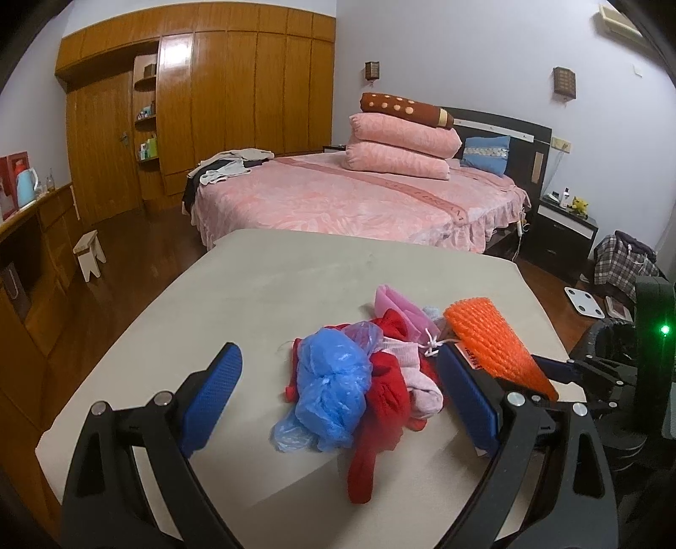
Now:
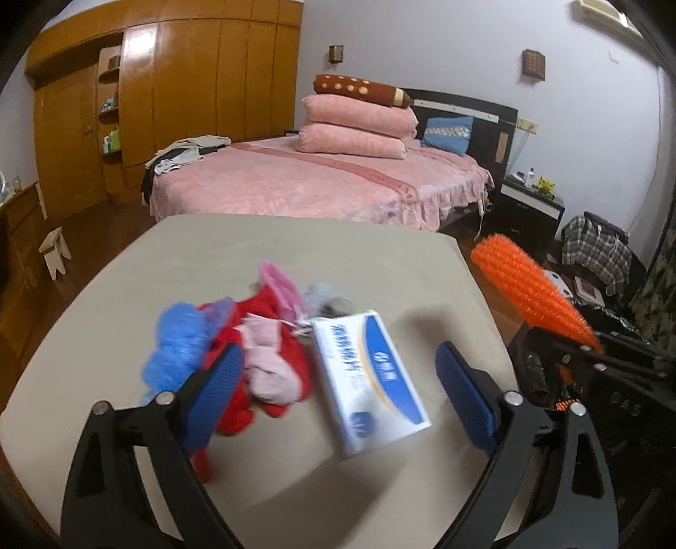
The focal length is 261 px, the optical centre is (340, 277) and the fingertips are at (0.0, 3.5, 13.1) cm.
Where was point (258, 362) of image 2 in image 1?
[412, 382]
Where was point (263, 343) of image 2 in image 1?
[410, 364]
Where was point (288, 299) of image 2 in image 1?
[414, 322]
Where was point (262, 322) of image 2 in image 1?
[403, 345]
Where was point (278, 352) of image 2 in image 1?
[422, 372]
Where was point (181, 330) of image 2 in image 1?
[347, 358]
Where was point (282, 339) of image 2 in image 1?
[419, 360]
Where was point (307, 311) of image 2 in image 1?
[435, 334]
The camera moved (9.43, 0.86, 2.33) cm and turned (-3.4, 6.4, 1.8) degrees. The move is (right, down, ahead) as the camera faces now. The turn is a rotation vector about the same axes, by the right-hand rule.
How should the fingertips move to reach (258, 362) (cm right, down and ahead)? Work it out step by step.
Match in image 1: (412, 382)
Lens distortion: too large to triangulate
Depth ≈ 16.8 cm
Right of the camera ≈ -5.7 cm
Down from the camera ≈ 5.9 cm
Offset = (right, down, depth) - fingertips = (-5.7, 5.9, 16.8) - (0.0, 3.5, 13.1) = (-5.7, 2.4, 3.7) cm
Between the fingers? no
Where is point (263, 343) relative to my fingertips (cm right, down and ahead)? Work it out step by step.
Match in image 1: (410, 364)
Lens distortion: too large to triangulate
Depth ≈ 19.1 cm
Right of the camera ≈ -5.9 cm
Down from the camera ≈ 5.1 cm
Offset = (right, down, depth) - fingertips = (-5.9, 5.1, 19.1) - (0.0, 3.5, 13.1) = (-5.9, 1.6, 6.0) cm
Between the fingers? no
